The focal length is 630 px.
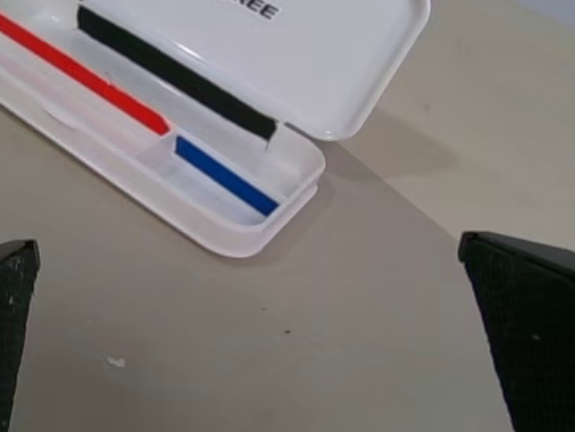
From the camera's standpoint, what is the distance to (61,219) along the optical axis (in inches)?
9.50

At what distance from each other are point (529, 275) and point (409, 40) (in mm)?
208

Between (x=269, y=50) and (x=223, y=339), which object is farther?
(x=269, y=50)

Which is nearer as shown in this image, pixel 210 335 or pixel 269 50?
pixel 210 335

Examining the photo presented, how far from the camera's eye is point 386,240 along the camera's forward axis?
0.291m

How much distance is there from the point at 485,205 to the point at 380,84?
98 mm

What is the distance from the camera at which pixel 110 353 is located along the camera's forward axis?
203 mm

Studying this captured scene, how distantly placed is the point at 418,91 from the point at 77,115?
0.758 feet

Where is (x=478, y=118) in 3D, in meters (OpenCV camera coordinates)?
(0.121, -0.063, 0.419)

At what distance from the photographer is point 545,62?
534 millimetres

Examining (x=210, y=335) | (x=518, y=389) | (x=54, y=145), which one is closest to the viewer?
(x=518, y=389)

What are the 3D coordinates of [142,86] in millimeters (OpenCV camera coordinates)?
(-77, -69, 324)

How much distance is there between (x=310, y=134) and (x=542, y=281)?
224mm

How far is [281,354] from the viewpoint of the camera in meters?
0.226

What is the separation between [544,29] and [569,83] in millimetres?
101

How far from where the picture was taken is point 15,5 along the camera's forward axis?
0.332 m

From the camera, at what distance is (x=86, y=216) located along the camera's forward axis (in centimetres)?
24.6

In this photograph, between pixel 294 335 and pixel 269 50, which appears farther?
pixel 269 50

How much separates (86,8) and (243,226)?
7.26 inches

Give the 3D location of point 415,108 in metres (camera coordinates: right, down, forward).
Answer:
(0.078, -0.067, 0.401)

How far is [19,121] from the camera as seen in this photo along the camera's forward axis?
27.8 cm

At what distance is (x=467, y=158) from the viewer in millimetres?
374

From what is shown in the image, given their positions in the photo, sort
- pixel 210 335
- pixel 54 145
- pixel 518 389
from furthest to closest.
pixel 54 145 > pixel 210 335 > pixel 518 389
